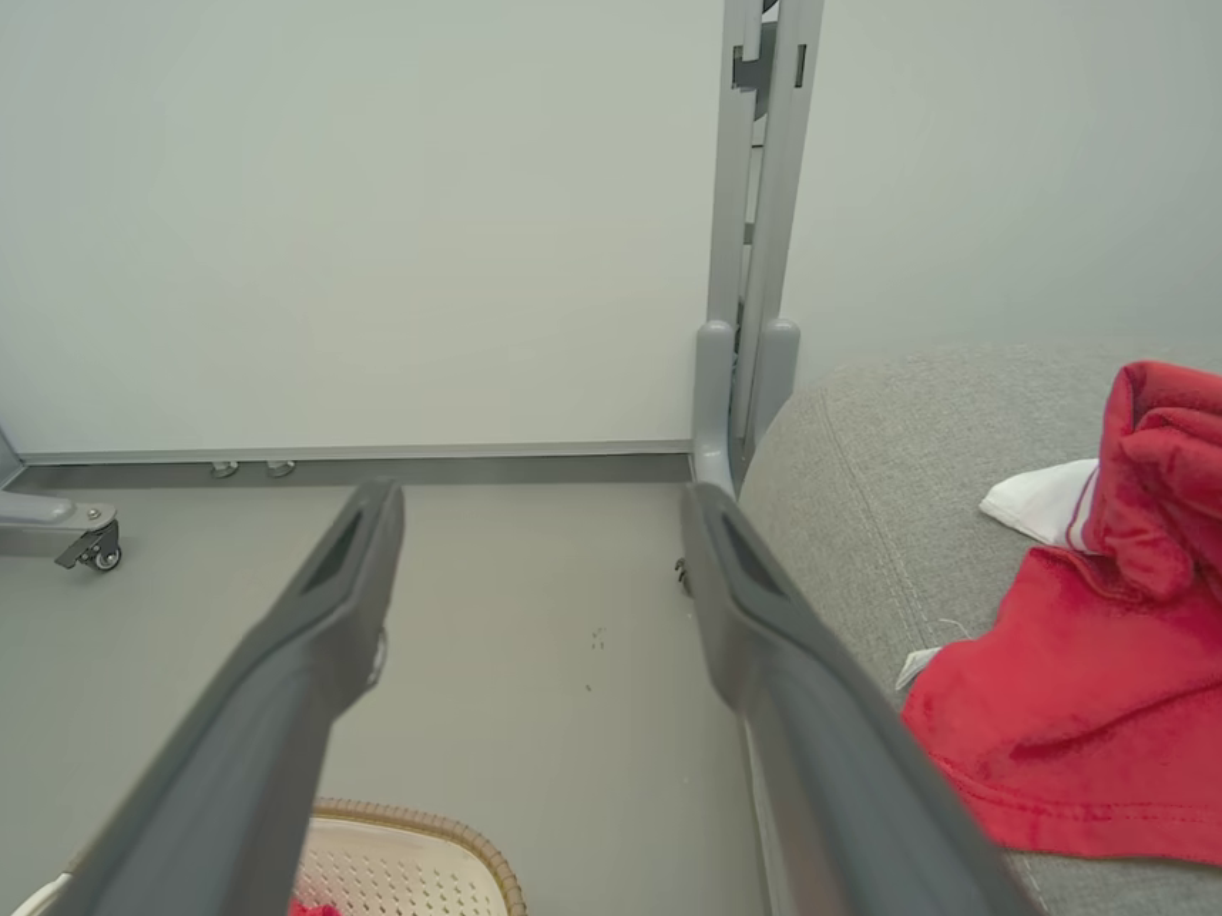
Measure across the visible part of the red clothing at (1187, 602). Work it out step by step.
Physical size: about 15.7 cm
Endpoints: (1159, 854), (1214, 376)
Apparent size = sqrt((1214 - 1159)^2 + (854 - 376)^2) = 481 px
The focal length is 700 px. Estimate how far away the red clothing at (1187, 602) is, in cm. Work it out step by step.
Depth = focal length * physical size / apparent size = 700 * 15.7 / 481 = 22.8 cm
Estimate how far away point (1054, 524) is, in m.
0.305
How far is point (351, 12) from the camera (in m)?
0.630
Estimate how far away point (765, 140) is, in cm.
65.9
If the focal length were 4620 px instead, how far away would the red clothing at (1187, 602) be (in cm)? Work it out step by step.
Depth = focal length * physical size / apparent size = 4620 * 15.7 / 481 = 150.8 cm
